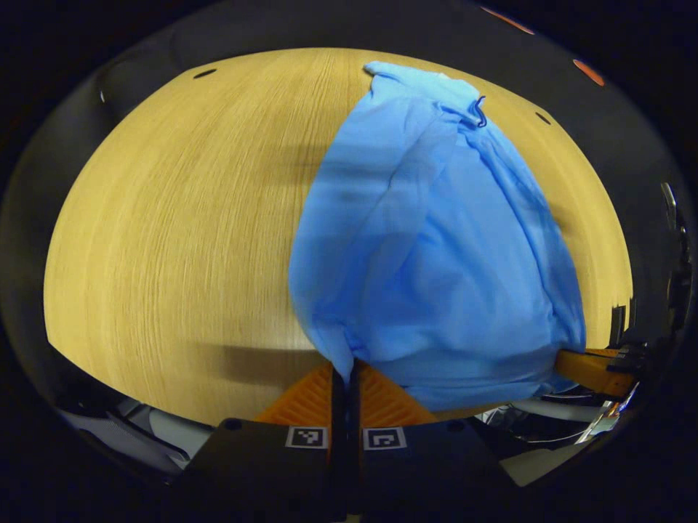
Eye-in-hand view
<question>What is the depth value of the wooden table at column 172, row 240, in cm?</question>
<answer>15.7 cm.</answer>
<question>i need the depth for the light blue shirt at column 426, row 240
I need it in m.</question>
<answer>0.166 m.</answer>
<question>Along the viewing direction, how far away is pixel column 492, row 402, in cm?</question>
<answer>13.1 cm.</answer>
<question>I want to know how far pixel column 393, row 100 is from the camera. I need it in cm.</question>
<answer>21.1 cm.</answer>
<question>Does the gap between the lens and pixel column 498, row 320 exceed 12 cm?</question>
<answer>Yes.</answer>
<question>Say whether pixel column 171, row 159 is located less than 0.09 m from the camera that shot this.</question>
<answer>No.</answer>
